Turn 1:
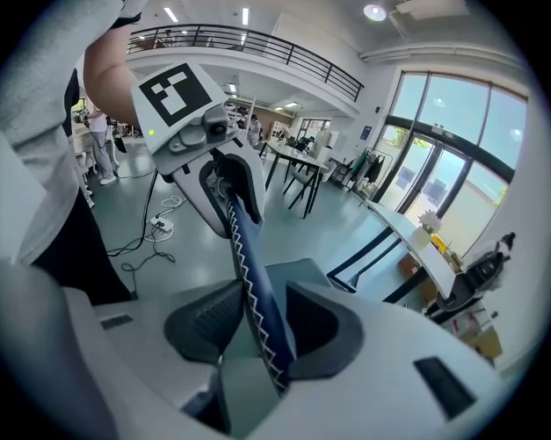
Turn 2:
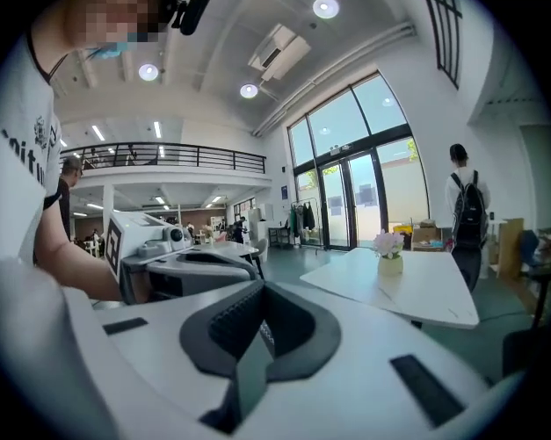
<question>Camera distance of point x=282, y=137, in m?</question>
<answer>Looking through the camera, point x=282, y=137 is about 4.35 meters away.</answer>
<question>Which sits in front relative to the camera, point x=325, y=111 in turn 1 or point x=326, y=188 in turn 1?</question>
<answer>When point x=325, y=111 in turn 1 and point x=326, y=188 in turn 1 are compared by distance to the camera, the closer is point x=326, y=188 in turn 1.</answer>
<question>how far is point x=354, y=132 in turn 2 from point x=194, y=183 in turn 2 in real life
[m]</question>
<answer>Taking depth into account, point x=194, y=183 in turn 2 and point x=354, y=132 in turn 2 are 4.89 meters apart.</answer>
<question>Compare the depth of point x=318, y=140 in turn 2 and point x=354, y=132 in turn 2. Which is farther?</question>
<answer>Of point x=318, y=140 in turn 2 and point x=354, y=132 in turn 2, the more remote from the camera is point x=318, y=140 in turn 2.</answer>
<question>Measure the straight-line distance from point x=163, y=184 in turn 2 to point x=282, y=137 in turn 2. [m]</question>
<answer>The real-world distance between point x=163, y=184 in turn 2 and point x=282, y=137 in turn 2 is approximately 4.36 meters.</answer>
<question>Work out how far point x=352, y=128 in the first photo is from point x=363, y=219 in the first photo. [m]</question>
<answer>The distance from point x=352, y=128 in the first photo to point x=363, y=219 in the first photo is 3.31 meters.</answer>
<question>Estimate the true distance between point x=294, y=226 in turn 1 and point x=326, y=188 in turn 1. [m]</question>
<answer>As the crow flies, point x=294, y=226 in turn 1 to point x=326, y=188 in turn 1 is 2.42 meters.</answer>
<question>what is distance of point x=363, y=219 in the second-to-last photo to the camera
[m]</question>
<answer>The distance between the lens and point x=363, y=219 in the second-to-last photo is 2.71 meters.</answer>
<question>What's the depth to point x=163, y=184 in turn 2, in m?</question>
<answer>From where the picture was taken, point x=163, y=184 in turn 2 is about 3.32 meters away.</answer>
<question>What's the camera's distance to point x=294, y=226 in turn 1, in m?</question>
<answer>The range from the camera to point x=294, y=226 in turn 1 is 1.67 meters.</answer>
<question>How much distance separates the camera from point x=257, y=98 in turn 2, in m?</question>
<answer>Measured from the camera, point x=257, y=98 in turn 2 is 3.72 meters away.</answer>
